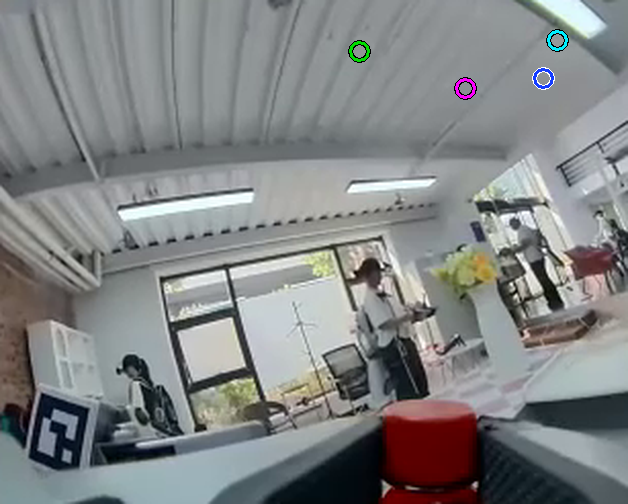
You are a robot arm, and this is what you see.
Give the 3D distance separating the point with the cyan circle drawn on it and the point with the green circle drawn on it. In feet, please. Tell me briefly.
Just about 6.0ft.
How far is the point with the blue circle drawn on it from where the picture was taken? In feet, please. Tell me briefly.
I'd say 8.0ft.
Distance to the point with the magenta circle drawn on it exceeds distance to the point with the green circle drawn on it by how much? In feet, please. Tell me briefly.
Roughly 1.6ft.
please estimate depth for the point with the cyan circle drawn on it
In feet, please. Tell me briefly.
I'd estimate 6.1ft.
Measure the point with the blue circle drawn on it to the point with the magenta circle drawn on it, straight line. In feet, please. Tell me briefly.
The distance is about 3.1ft.
